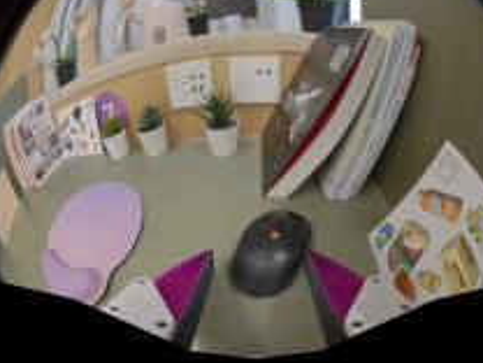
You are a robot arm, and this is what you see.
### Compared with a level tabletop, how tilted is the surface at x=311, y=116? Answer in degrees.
64

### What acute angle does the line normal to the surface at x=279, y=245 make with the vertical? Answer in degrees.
18

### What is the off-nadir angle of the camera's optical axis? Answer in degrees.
50

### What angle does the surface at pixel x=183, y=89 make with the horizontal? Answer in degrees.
88

